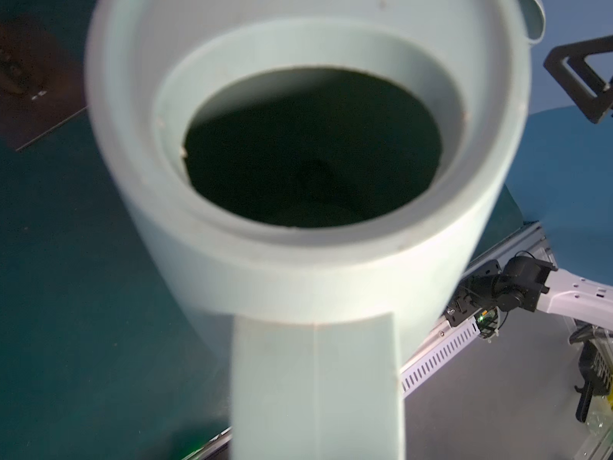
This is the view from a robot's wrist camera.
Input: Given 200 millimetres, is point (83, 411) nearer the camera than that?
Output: No.
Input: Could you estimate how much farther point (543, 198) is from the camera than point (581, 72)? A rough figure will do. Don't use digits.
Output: Three hundred sixty-five millimetres.
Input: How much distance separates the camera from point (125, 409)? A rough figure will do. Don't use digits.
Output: Three hundred fifty millimetres.
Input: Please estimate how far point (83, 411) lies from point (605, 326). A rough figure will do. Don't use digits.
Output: Seven hundred thirty-two millimetres.
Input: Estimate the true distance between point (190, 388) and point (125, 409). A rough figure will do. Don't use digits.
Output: Seventy-nine millimetres.
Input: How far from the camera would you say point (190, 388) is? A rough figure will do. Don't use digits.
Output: Three hundred seventy-six millimetres.
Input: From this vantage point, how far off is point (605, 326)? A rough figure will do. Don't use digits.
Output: Three hundred forty-five millimetres.
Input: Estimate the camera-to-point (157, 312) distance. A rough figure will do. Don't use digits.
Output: Three hundred eighty millimetres.
